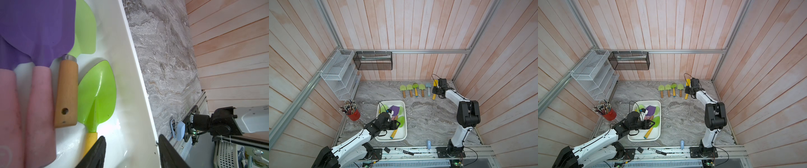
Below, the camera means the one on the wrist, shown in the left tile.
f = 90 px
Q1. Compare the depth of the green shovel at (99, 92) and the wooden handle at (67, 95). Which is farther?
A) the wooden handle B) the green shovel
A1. B) the green shovel

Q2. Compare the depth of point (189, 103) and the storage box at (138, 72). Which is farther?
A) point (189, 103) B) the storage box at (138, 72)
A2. A) point (189, 103)

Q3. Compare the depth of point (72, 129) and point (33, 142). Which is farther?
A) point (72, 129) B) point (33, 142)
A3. A) point (72, 129)

